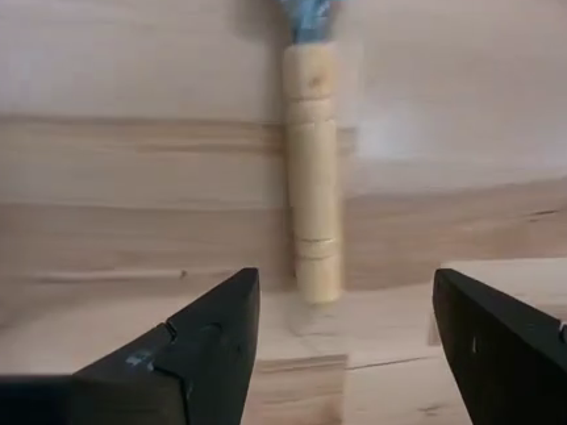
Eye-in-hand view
From the viewpoint of this photo, the trowel at x=313, y=173 is 16 cm away.
The depth at the surface at x=378, y=217 is 18 cm.
The camera's distance to the surface at x=516, y=62 comes out to 17 cm.
The depth at the surface at x=83, y=180 is 15 cm.
Measured point to point, the surface at x=103, y=54 and the trowel at x=313, y=173 are 8 cm apart.
The segment joining the surface at x=208, y=221 and the surface at x=372, y=295 has a length of 8 cm.
Between the surface at x=103, y=54 and the surface at x=290, y=286, the one that lies farther from the camera is the surface at x=290, y=286.
